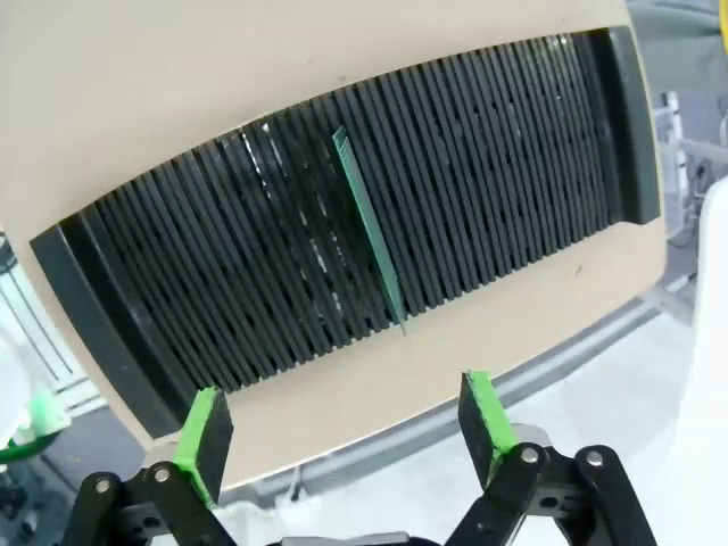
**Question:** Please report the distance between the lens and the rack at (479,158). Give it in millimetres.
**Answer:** That's 285 mm.

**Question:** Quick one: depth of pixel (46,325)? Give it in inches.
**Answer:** Somewhere near 15.6 in.

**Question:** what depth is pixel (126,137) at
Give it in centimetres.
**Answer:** The camera is 24.3 cm from pixel (126,137).

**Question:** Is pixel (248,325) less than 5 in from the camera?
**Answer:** No.

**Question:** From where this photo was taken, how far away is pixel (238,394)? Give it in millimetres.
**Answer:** Approximately 329 mm.

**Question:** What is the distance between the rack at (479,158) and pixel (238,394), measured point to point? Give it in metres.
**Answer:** Approximately 0.269 m.

